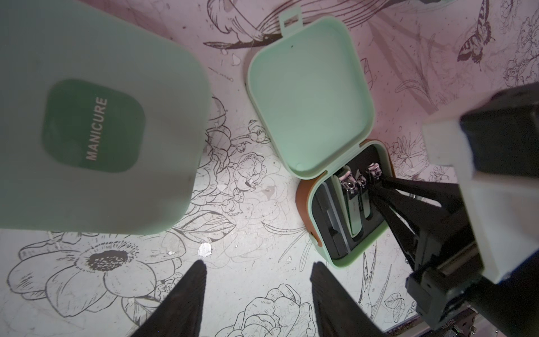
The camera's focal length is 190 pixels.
[INFO] claw alignment to the lid located at x=307, y=88 (cm): 4.2 to the right, then 7.0 up
[INFO] offset from gripper axis to the dark green label (cm): 8.4 to the left, then 6.5 up
